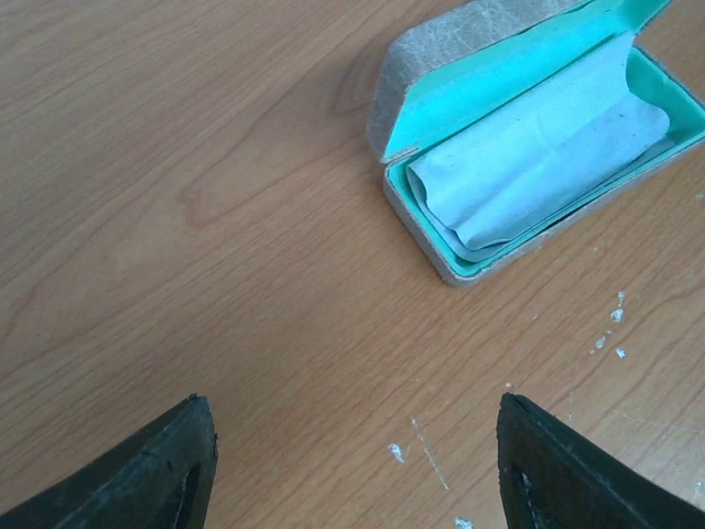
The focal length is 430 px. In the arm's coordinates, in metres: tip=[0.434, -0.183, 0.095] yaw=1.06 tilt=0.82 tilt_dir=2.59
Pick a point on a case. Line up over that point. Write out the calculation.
Case: at (470, 60)
Where the gripper would land: (346, 432)
Gap right in the image ≈ 0.040 m
Gap up in the image ≈ 0.115 m
Image right, in the arm's axes = (cos(yaw), sin(yaw)) = (cos(1.06), sin(1.06)) = (0.489, 0.872)
Image up, in the arm's axes = (-sin(yaw), cos(yaw)) = (-0.872, 0.489)
Move = gap right · image right + gap up · image up = 0.040 · (0.489, 0.872) + 0.115 · (-0.872, 0.489) = (-0.081, 0.091) m
New position = tip + move = (0.434, -0.183) + (-0.081, 0.091) = (0.353, -0.092) m
Distance to move = √((-0.081)² + 0.091²) = 0.122 m
Lined up to begin with (within 0.02 m)? 0.122 ≥ 0.02, so no
